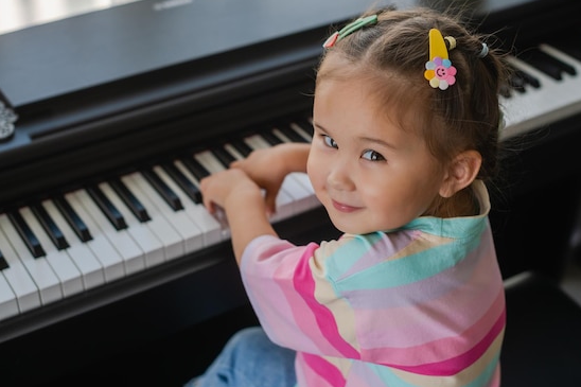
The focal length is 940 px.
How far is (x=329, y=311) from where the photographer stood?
114 centimetres

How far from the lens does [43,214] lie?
1.44m

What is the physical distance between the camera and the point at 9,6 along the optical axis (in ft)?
5.78

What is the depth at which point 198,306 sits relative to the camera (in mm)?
1473

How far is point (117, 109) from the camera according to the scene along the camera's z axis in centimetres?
150

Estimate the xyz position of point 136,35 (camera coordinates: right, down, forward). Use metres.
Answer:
(-0.27, -0.28, 1.66)

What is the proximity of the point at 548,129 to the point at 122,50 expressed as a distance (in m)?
0.79

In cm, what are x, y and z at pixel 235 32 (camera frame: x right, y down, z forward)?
(-10, -29, 167)

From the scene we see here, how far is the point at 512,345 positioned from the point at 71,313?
71 cm

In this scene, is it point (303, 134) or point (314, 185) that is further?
point (303, 134)

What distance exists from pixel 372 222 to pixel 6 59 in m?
0.79

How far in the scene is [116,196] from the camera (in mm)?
1492

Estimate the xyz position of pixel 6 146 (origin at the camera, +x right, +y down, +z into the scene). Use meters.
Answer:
(-0.43, -0.07, 1.42)

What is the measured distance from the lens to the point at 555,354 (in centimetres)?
150

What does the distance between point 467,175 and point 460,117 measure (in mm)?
83

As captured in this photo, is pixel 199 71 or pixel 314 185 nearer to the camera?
pixel 314 185

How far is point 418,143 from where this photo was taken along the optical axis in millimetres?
1048

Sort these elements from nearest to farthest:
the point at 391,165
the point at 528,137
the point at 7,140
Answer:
the point at 391,165 → the point at 7,140 → the point at 528,137

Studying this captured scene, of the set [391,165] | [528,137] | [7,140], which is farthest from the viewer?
[528,137]

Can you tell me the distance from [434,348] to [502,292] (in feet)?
0.52

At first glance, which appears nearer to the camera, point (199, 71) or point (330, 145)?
point (330, 145)

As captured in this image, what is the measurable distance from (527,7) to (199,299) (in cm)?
91

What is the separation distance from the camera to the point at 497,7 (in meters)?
1.84
